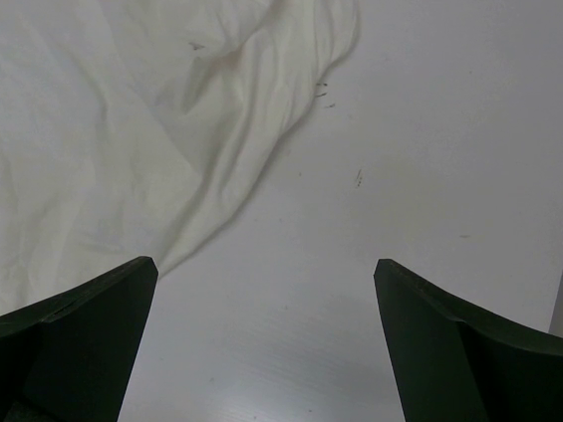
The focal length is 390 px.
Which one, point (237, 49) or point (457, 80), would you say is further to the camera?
point (457, 80)

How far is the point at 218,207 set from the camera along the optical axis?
1.120 feet

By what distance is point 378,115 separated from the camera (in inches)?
15.21

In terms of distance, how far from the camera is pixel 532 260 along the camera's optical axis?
15.49 inches

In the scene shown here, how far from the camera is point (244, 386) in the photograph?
0.335 m

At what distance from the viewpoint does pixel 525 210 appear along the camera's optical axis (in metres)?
0.399

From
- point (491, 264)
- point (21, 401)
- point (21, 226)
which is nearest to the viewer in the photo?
point (21, 401)

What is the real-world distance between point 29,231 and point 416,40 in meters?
0.407

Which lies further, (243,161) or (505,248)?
(505,248)

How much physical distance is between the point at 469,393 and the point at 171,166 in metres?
0.293

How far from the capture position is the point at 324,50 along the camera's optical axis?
37.1 centimetres

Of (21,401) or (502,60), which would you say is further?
(502,60)

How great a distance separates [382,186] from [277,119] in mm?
119

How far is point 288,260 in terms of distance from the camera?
1.165ft

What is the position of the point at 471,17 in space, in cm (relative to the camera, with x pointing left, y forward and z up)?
(-20.3, 41.8, 20.7)

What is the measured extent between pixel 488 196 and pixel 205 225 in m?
0.282

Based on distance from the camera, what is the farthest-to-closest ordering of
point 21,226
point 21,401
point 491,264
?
point 491,264 > point 21,226 > point 21,401

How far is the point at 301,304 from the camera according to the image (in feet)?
1.154

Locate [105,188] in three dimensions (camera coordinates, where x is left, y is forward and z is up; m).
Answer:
(0.149, 0.327, 0.019)

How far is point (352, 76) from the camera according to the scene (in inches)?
15.25

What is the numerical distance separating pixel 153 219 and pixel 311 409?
215 millimetres

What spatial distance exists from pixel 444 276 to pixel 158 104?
30.6 centimetres

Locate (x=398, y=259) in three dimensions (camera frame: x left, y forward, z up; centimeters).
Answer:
(-11.1, 37.1, -4.6)
